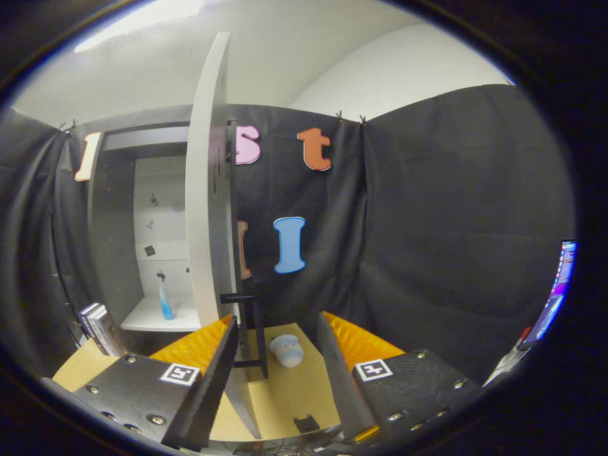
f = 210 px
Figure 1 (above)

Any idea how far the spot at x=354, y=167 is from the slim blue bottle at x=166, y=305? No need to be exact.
~116 cm
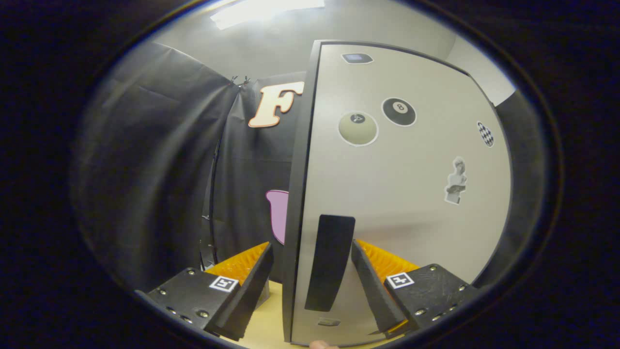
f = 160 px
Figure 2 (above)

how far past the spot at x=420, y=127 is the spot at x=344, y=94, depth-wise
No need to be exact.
~3 cm
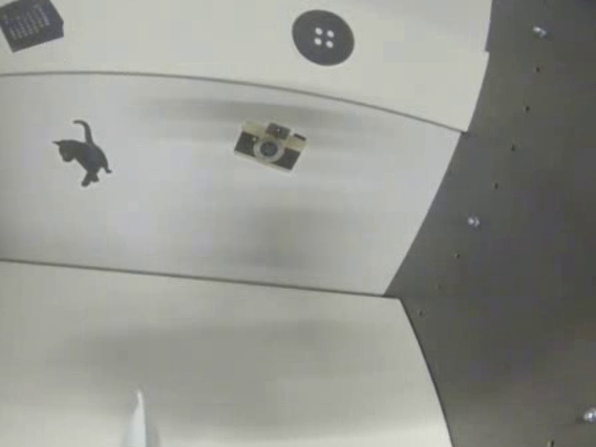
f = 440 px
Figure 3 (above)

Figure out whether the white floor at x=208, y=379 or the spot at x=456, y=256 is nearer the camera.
the white floor at x=208, y=379
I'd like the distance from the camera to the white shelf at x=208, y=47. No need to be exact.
~24 cm
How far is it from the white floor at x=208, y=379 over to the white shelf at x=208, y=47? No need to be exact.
~22 cm
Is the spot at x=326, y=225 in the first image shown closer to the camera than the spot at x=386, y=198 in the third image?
nope
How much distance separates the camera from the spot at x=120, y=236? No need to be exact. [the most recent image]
~29 cm
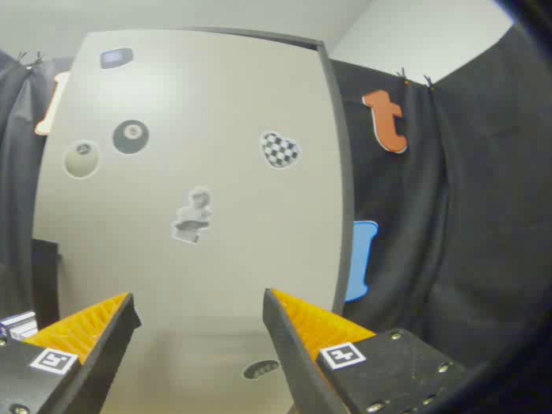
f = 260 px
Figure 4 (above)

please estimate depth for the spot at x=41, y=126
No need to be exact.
~60 cm
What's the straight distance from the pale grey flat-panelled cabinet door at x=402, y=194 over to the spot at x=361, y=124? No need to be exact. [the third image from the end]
~10 cm
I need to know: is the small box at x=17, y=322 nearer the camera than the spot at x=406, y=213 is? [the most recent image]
yep
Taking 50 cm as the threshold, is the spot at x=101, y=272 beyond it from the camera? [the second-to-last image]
nope
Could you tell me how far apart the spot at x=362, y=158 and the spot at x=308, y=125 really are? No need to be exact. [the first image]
~38 cm
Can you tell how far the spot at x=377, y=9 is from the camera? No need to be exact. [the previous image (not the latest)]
~24 cm
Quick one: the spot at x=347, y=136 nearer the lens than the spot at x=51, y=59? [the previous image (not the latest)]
nope
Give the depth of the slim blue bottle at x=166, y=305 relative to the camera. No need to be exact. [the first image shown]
~45 cm
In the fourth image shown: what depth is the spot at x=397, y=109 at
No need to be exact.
~94 cm
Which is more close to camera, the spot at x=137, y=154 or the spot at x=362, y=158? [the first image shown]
the spot at x=137, y=154
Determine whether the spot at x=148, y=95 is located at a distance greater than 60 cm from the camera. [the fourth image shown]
nope
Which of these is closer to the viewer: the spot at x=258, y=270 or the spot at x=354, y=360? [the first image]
the spot at x=354, y=360
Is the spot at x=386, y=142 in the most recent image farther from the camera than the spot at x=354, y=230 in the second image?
yep
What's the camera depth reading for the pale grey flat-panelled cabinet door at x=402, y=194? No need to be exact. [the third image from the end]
~14 cm
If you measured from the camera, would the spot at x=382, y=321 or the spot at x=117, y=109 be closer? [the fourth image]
the spot at x=117, y=109
